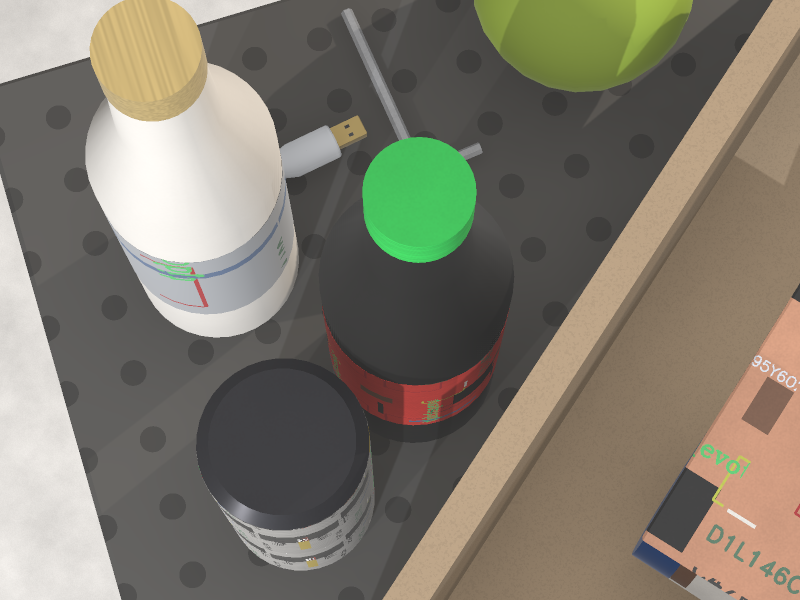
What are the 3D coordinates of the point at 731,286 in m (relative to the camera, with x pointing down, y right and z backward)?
(-0.005, 0.124, -0.769)

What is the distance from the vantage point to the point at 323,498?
619mm

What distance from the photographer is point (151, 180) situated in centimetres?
60.6

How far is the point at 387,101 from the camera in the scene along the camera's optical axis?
2.572ft

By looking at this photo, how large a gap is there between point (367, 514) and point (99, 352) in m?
0.12

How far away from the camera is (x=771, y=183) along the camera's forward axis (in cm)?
77.8

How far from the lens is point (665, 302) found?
76.7 cm

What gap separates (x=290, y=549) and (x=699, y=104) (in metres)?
0.24

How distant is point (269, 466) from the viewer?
62.1 cm

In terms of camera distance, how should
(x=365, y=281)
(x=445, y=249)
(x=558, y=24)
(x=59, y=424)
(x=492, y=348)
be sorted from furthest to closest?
(x=59, y=424), (x=558, y=24), (x=492, y=348), (x=365, y=281), (x=445, y=249)

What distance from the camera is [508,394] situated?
0.76 m

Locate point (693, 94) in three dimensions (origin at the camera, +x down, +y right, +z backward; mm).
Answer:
(-79, 113, -789)

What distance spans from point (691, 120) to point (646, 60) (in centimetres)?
5.1

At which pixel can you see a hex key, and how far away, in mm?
(382, 85), 785 mm

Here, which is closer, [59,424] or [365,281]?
[365,281]

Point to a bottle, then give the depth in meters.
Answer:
(189, 173), 0.603 meters

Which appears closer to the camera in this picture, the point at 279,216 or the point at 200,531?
the point at 279,216

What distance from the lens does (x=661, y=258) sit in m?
0.70

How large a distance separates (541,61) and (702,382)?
0.13 m
